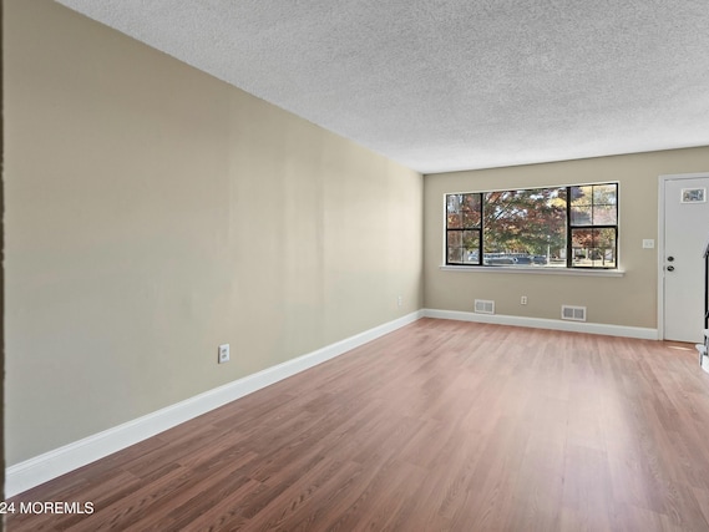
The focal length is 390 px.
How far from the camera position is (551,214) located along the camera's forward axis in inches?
216

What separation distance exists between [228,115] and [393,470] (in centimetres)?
267

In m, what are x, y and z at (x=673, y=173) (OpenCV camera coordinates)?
(3.91, -1.13, 4.59)

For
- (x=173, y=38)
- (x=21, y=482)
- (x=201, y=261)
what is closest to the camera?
(x=21, y=482)

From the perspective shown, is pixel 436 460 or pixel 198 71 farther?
pixel 198 71

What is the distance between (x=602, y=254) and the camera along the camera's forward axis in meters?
5.15

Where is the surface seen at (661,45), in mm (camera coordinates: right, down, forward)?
(1869, -1343, 2283)

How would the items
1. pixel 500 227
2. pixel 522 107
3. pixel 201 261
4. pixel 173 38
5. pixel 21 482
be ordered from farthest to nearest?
pixel 500 227 > pixel 522 107 > pixel 201 261 > pixel 173 38 > pixel 21 482

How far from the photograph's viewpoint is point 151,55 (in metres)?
2.45

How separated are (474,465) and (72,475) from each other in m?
2.10

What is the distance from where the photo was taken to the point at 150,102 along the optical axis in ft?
8.06

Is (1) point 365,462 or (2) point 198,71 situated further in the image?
(2) point 198,71

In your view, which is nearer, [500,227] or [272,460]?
[272,460]

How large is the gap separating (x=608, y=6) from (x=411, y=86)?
132cm

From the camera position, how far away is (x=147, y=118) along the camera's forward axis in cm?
244

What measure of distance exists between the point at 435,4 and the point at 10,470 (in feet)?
10.0

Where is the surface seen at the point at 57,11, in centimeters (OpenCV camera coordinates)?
(-151, -130, 203)

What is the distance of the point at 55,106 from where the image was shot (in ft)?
6.64

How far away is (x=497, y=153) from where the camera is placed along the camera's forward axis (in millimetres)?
4908

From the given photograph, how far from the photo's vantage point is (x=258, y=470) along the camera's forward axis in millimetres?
2082

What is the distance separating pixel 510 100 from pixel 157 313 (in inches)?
123

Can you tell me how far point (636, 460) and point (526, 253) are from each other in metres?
3.98

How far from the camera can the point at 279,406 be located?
2895 mm
